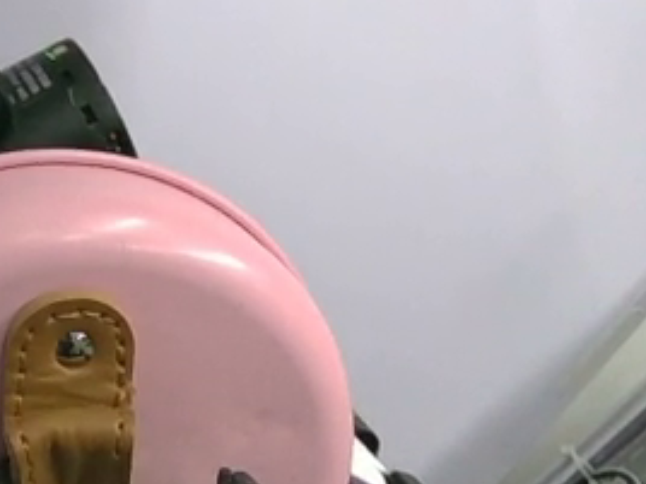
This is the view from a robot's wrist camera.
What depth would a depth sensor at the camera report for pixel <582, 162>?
862 mm.
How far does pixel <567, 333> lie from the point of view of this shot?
893 mm.
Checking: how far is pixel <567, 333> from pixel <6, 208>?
813 mm.
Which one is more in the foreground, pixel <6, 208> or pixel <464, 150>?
Pixel <6, 208>.
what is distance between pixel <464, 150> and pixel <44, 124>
576 mm.
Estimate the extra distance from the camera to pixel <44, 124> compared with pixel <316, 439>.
136 mm.
